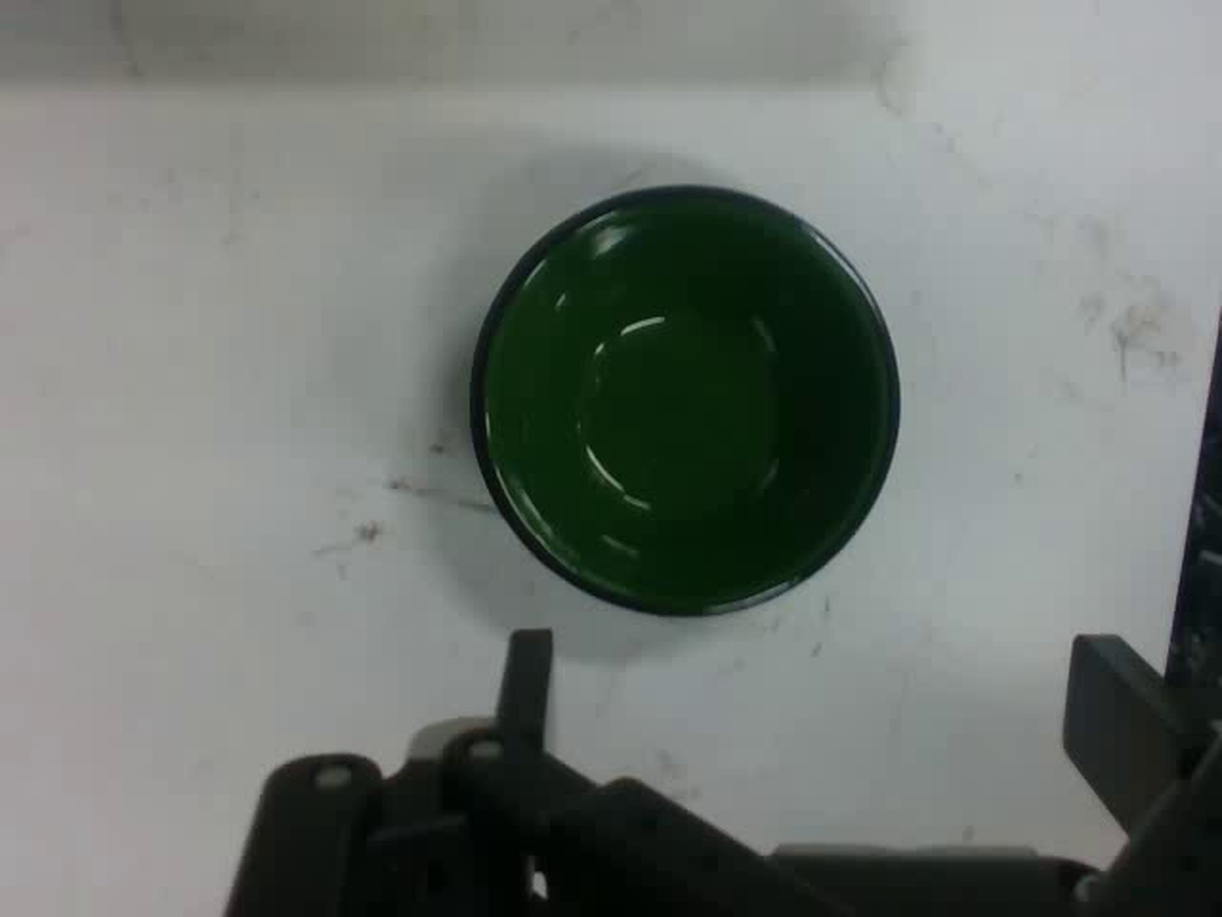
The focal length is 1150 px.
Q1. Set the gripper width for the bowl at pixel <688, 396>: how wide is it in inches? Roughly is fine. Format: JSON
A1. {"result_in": 6}

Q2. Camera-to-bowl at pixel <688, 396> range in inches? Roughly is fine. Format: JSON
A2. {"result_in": 19}

